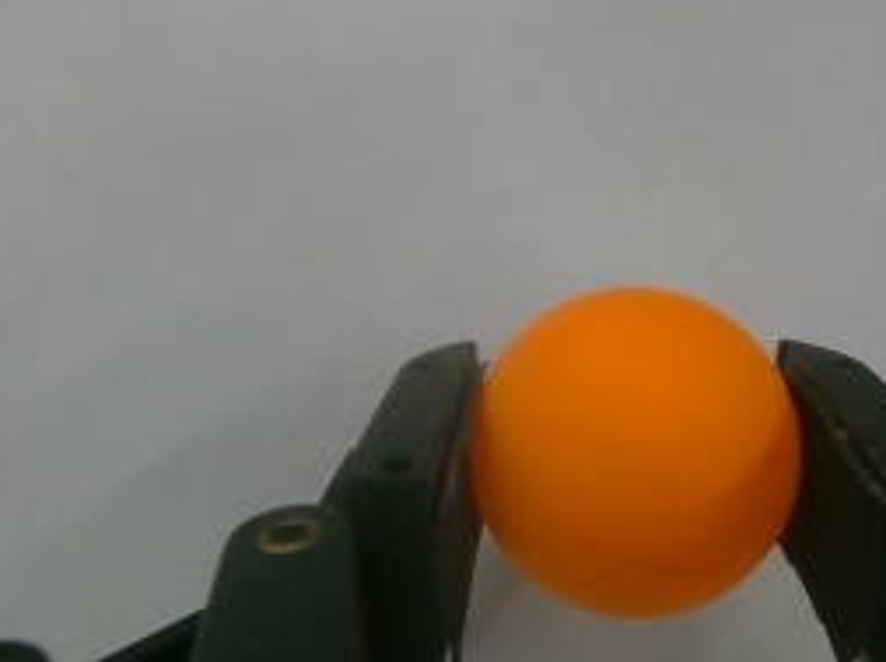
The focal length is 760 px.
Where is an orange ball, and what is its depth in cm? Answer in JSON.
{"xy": [639, 432], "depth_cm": 6.8}
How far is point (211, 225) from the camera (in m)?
0.151
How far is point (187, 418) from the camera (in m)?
0.132
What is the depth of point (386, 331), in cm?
14.8
